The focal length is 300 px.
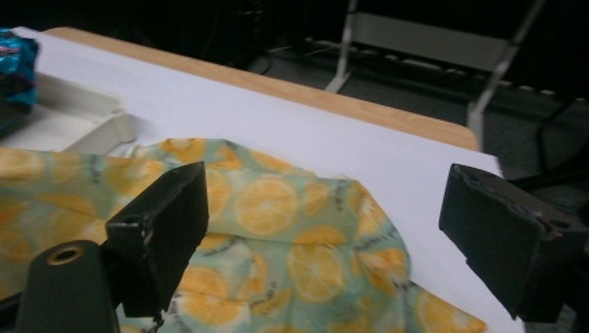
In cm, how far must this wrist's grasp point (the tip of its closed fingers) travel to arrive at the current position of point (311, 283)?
13.4

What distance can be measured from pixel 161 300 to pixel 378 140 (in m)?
0.336

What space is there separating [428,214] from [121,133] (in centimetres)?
32.9

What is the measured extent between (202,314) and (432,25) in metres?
1.649

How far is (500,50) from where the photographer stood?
1395mm

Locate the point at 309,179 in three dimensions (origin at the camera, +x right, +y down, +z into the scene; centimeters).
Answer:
(1.2, 1.1, 23.5)

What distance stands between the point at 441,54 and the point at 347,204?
156.8 centimetres

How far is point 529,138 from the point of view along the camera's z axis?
153.1 cm

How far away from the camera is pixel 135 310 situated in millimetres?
68

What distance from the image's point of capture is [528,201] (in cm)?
6.9

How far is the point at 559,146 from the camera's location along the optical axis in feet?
4.892

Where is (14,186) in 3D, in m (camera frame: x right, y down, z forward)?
(-0.183, 0.013, 0.197)

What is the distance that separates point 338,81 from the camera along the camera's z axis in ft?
5.566

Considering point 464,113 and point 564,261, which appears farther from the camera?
point 464,113

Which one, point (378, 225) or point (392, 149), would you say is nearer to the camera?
point (378, 225)

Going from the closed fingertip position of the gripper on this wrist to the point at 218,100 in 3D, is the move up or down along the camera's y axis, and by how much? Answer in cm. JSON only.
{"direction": "up", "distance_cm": 9.7}

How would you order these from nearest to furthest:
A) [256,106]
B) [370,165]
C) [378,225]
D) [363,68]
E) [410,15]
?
[378,225], [370,165], [256,106], [410,15], [363,68]

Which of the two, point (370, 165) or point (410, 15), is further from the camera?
point (410, 15)

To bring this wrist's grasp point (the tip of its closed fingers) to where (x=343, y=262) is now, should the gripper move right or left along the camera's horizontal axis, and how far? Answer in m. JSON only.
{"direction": "right", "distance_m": 0.029}

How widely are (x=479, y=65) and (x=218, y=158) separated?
1.614 metres

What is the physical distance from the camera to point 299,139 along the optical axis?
0.365 metres

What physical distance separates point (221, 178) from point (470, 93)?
193.9cm

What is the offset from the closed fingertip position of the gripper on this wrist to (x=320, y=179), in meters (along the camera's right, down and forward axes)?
(0.012, 0.004, 0.123)

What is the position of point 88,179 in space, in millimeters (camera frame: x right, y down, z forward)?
(-154, 10, 224)

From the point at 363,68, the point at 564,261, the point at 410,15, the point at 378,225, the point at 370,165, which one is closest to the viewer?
the point at 564,261

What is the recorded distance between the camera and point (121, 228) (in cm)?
6.1

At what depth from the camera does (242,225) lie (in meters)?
0.235
